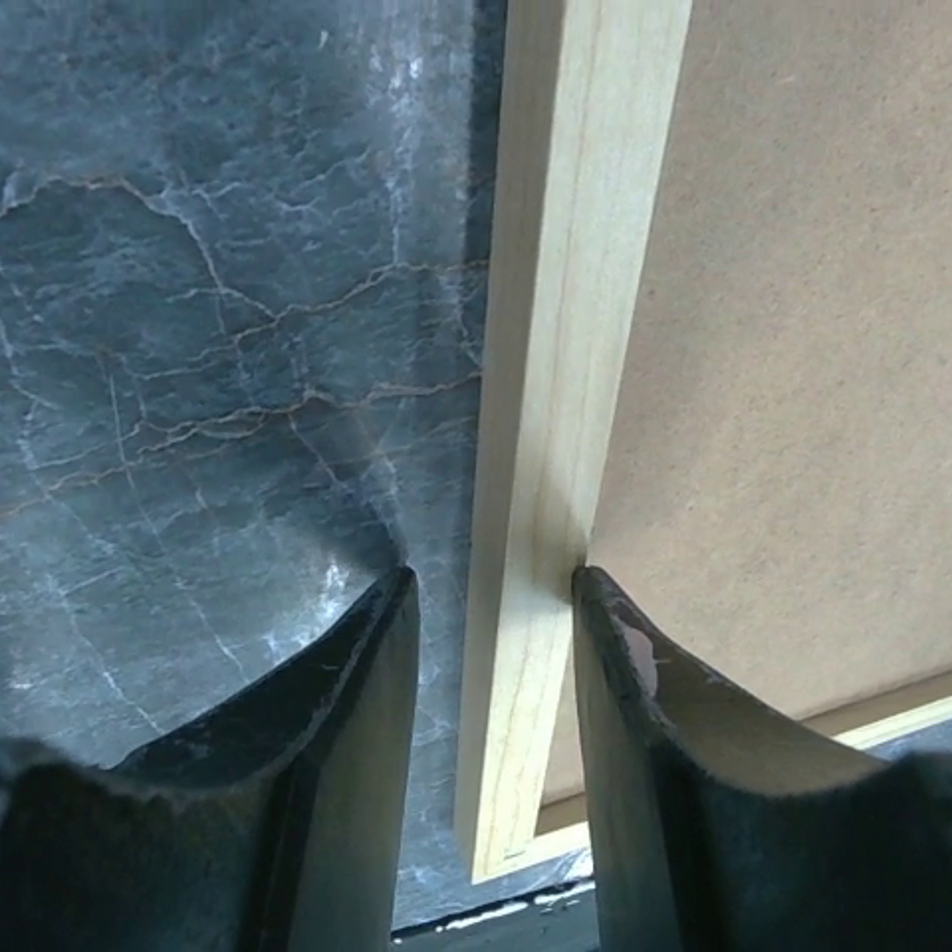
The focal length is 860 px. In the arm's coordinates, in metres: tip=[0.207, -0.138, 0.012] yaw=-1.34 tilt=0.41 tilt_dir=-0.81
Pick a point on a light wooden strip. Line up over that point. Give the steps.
Light wooden strip: pixel (592, 48)
Where the gripper would land: (492, 585)
Error right in the image ≈ 0.009 m
Error up in the image ≈ 0.086 m
Image right, in the arm's axes = (cos(yaw), sin(yaw)) = (cos(-1.34), sin(-1.34)) = (0.229, -0.973)
Image up, in the arm's axes = (-sin(yaw), cos(yaw)) = (0.973, 0.229)
Move = error right × image right + error up × image up = 0.009 × (0.229, -0.973) + 0.086 × (0.973, 0.229) = (0.086, 0.011) m
Goal = tip + move = (0.207, -0.138) + (0.086, 0.011) = (0.293, -0.127) m
Distance to move = √(0.086² + 0.011²) = 0.087 m
Lined up before moving (within 0.02 m)? 0.087 ≥ 0.02, so no
